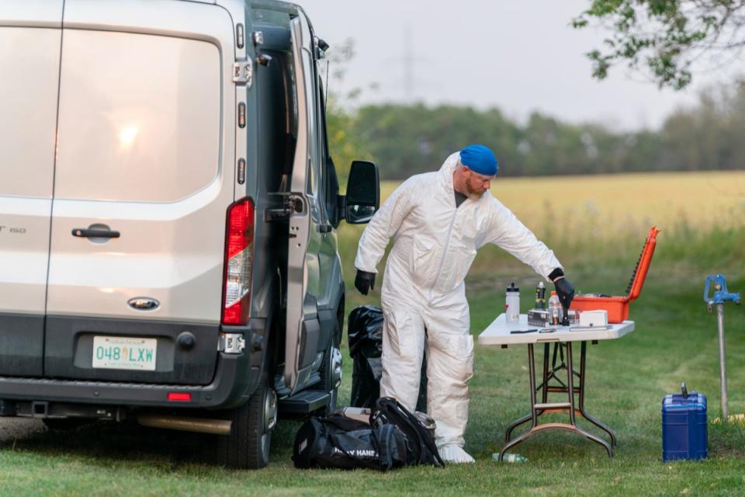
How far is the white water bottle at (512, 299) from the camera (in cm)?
1620.3
